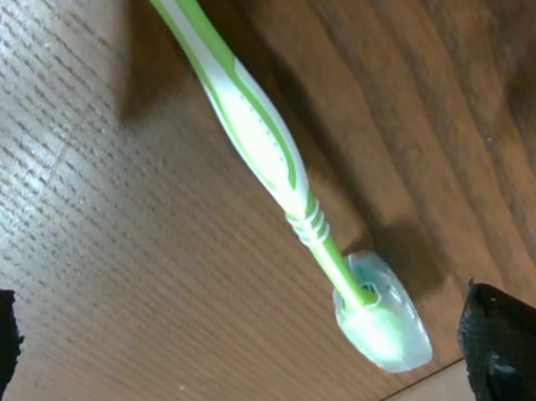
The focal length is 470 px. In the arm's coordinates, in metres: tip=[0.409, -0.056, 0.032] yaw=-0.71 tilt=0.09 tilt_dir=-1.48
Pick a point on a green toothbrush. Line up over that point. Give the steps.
Green toothbrush: at (379, 323)
Going straight down, the gripper lands at: (215, 192)
Gap right in the image ≈ 0.045 m
Gap up in the image ≈ -0.031 m
Image right, in the arm's axes = (cos(yaw), sin(yaw)) = (cos(-0.71), sin(-0.71)) = (0.758, -0.652)
Image up, in the arm's axes = (-sin(yaw), cos(yaw)) = (0.652, 0.758)
Move = gap right · image right + gap up · image up = 0.045 · (0.758, -0.652) + (-0.031) · (0.652, 0.758) = (0.014, -0.053) m
Goal = tip + move = (0.409, -0.056) + (0.014, -0.053) = (0.423, -0.109) m
Distance to move = √(0.014² + (-0.053)²) = 0.055 m
Already lined up (within 0.02 m)? 0.055 ≥ 0.02, so no
